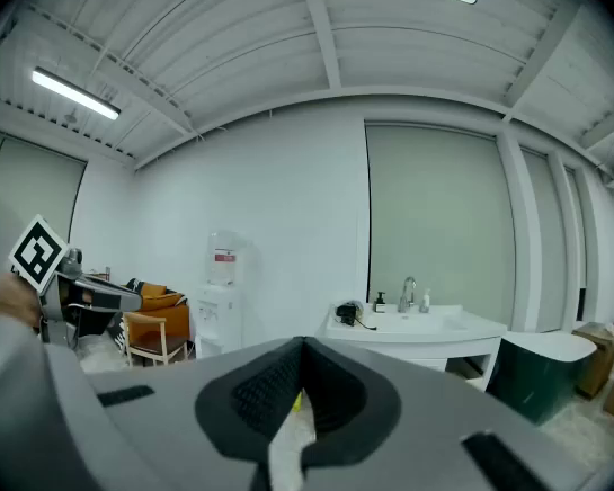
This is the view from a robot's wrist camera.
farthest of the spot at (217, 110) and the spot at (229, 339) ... the spot at (217, 110)
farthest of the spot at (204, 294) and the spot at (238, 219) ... the spot at (238, 219)
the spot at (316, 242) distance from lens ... 1.37 m
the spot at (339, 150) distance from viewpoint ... 1.43 m
